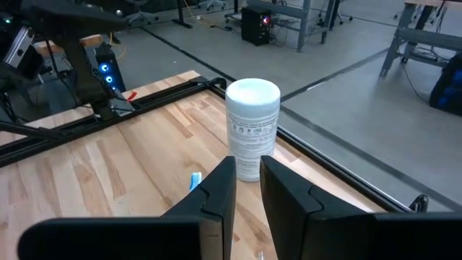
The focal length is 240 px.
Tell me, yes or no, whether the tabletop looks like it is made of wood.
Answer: Yes, it looks wooden.
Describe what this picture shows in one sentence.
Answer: A black gripper points toward a white cylindrical container standing on a wooden tabletop, with another dark robotic device at the left and a grey floor with furniture legs in the background.
distance from camera to the white canister located at (252, 126)?
Answer: around 0.445m
The white canister located at (252, 126) length?
Answer: around 0.230m
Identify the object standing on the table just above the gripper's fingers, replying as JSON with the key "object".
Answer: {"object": "white cylindrical container"}
